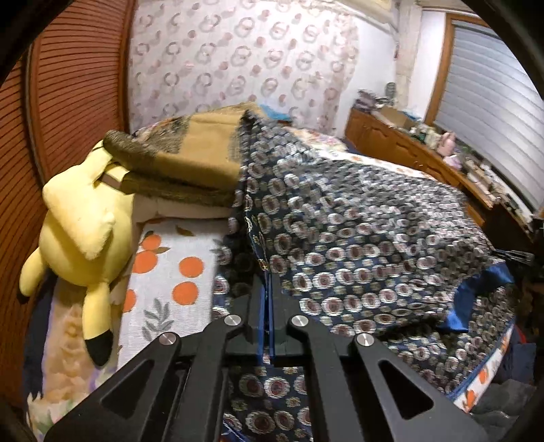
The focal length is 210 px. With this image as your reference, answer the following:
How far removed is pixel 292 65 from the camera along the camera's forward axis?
4.822 ft

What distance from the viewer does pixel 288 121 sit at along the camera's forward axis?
5.599 feet

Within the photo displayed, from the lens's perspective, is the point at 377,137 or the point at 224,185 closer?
the point at 224,185

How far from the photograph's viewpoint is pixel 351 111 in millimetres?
1851

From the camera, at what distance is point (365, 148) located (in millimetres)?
1750

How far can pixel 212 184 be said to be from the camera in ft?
0.55

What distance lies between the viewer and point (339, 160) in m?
0.33

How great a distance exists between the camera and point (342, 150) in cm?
120.8

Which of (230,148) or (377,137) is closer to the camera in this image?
(230,148)

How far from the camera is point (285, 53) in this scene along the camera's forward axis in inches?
54.13

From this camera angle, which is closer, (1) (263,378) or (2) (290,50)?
(1) (263,378)

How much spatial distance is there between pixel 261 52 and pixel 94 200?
1.87 m

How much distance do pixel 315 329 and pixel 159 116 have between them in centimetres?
209.3

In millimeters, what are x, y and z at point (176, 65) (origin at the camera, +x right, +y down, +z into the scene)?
(-769, -1412, 1265)

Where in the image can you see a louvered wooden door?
(74, 81)

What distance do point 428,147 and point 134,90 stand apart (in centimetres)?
257.0

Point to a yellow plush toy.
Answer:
(81, 231)

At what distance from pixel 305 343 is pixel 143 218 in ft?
0.55

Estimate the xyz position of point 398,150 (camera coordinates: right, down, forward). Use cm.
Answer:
(107.4, -64.1, 136.8)
